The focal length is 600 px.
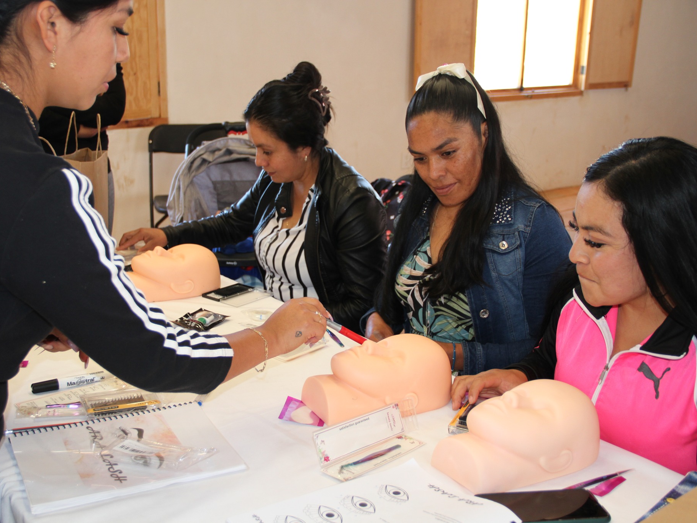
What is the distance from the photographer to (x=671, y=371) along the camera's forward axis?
1.23 metres

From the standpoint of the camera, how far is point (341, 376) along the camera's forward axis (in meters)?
1.33

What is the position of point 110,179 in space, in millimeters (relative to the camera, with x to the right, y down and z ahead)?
(-1229, -422, 3069)

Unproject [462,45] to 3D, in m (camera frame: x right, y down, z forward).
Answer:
(1.15, -2.19, 6.04)

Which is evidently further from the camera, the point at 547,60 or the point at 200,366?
the point at 547,60

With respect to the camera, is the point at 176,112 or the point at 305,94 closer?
the point at 305,94

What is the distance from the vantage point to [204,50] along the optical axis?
175 inches

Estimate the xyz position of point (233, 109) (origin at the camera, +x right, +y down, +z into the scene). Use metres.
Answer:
(-0.91, -1.20, 4.70)

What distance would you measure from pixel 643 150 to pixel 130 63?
372cm

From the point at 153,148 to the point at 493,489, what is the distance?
3.77 meters

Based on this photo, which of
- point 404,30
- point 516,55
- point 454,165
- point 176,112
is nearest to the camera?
point 454,165

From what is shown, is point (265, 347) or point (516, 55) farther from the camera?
point (516, 55)

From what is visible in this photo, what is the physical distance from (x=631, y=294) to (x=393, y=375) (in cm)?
54

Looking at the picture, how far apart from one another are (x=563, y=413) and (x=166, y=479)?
2.38ft

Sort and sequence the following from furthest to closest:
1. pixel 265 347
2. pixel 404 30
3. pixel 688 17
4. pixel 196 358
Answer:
pixel 688 17 → pixel 404 30 → pixel 265 347 → pixel 196 358

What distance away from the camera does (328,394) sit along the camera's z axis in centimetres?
128

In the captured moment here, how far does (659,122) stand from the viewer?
8.65 meters

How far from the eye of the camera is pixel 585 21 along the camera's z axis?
7130 millimetres

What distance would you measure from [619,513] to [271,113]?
1853 mm

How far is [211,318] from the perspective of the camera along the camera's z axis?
184 centimetres

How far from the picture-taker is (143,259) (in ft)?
6.83

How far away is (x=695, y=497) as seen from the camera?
0.95m

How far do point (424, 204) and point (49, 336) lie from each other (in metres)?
1.27
